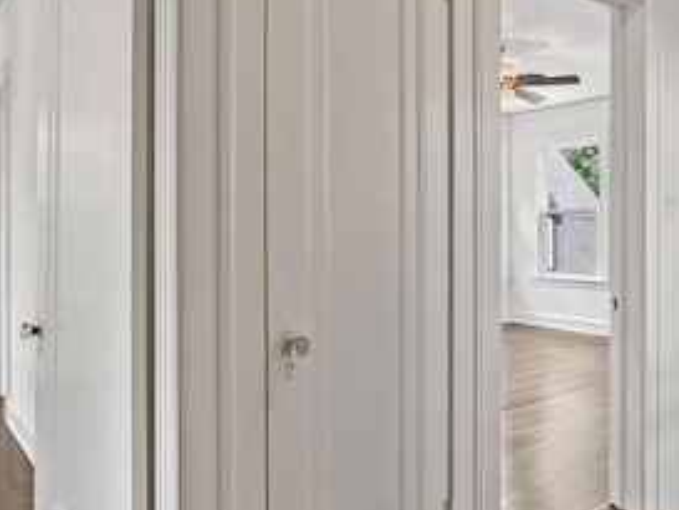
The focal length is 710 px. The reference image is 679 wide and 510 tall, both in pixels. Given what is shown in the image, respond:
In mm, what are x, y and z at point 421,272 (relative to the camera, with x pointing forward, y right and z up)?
(2149, 259, -51)

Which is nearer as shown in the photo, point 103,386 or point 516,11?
point 103,386

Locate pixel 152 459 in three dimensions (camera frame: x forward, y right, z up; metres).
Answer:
(1.84, -0.45, -0.50)

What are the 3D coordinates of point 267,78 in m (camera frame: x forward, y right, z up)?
(1.82, -0.17, 0.45)

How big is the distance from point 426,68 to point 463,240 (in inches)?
21.4

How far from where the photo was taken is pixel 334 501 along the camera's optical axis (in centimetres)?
200

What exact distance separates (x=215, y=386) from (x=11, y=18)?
355 centimetres

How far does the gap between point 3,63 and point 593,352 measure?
5511 millimetres

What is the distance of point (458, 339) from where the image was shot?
222cm

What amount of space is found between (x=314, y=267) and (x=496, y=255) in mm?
684

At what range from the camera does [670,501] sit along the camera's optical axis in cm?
290

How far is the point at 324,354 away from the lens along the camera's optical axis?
1966mm

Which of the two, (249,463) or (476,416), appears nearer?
(249,463)

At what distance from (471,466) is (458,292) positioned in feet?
1.82

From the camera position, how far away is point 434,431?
2181 mm

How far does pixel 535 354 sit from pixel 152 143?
222 inches

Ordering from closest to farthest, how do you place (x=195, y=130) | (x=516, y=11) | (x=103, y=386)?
(x=195, y=130)
(x=103, y=386)
(x=516, y=11)

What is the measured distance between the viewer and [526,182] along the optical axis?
27.2 ft

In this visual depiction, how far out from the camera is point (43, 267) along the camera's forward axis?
249 centimetres

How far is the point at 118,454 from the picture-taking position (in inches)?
76.2

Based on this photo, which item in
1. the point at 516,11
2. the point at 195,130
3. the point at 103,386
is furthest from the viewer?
the point at 516,11

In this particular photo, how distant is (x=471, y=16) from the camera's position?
220cm
